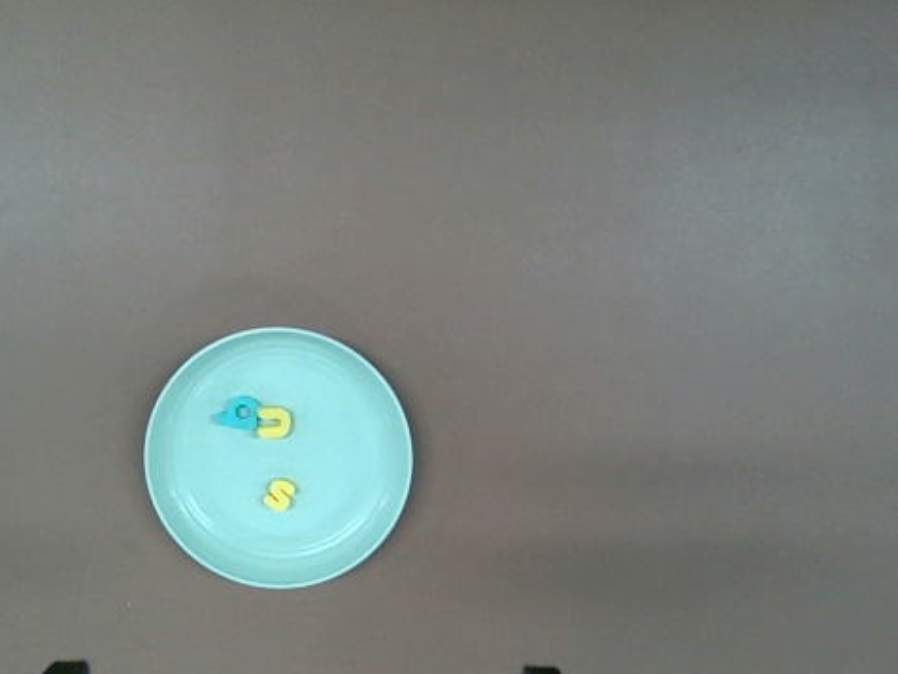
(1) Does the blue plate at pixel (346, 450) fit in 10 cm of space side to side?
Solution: No.
